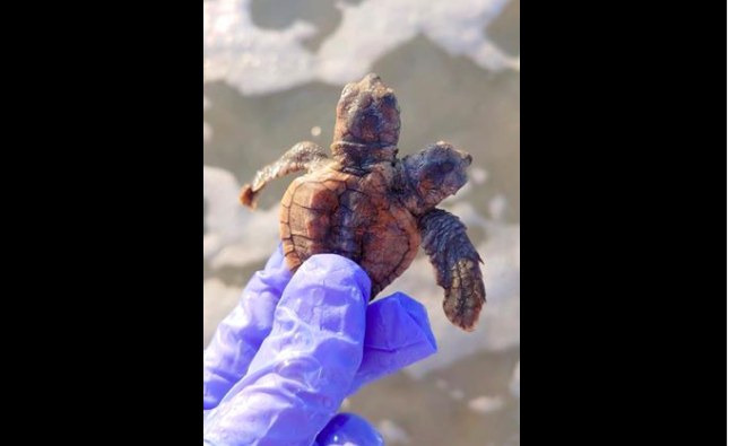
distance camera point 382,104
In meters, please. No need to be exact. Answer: Point 382,104 appears at a camera distance of 0.19 meters.
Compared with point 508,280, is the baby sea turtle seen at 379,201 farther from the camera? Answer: No.
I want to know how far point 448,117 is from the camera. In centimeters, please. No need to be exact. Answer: From where the picture was taken, point 448,117 is about 28 centimeters away.
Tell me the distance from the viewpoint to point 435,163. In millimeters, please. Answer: Relative to the camera, point 435,163 sits at a depth of 188 millimeters.
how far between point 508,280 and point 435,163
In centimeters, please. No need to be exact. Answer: Point 508,280 and point 435,163 sit about 10 centimeters from each other.
